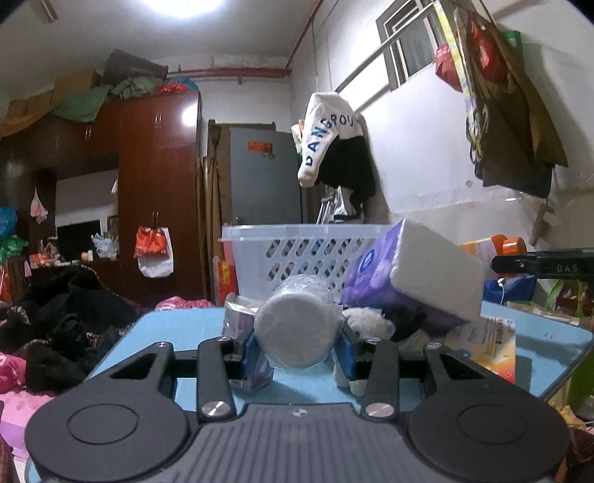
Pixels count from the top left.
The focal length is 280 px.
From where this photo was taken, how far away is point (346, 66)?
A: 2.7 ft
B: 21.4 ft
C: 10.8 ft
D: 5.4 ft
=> D
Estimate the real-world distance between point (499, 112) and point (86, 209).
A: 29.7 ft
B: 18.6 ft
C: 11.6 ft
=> C
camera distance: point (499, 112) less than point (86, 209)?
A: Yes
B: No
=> A
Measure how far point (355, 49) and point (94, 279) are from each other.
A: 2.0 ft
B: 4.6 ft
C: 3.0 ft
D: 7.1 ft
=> D
